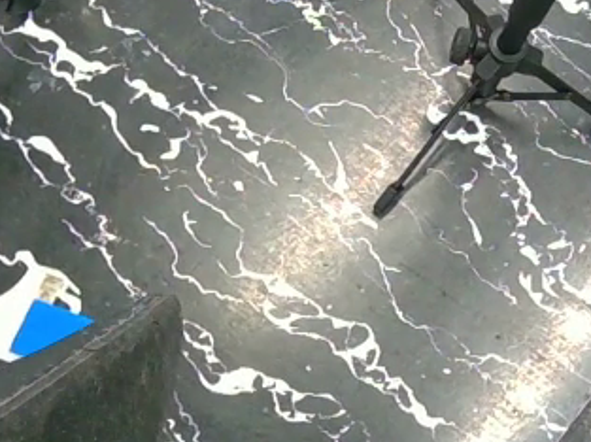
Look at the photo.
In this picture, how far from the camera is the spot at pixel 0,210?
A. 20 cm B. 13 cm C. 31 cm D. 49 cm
D
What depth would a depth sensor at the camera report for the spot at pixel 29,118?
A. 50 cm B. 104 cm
A
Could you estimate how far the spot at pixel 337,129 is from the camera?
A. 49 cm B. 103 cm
A
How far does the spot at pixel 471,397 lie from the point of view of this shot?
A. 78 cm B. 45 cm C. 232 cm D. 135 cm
B
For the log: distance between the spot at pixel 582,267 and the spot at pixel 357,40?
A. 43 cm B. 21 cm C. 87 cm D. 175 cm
B
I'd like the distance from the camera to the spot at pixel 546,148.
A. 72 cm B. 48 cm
B
